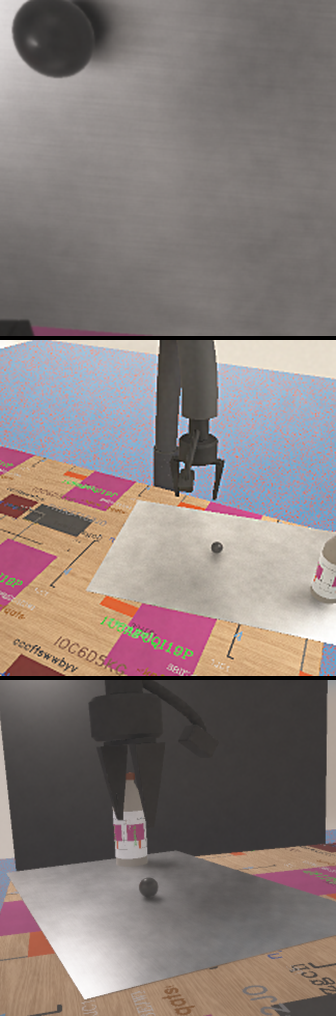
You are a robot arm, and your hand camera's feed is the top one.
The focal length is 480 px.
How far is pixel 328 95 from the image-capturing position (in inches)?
7.81

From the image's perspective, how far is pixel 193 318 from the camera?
0.263 m

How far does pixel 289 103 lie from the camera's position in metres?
0.203

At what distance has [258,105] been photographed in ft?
0.675

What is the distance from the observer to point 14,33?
187 millimetres

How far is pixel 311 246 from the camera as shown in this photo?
0.230m

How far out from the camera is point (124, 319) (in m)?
0.271

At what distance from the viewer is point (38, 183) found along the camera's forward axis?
0.242 meters
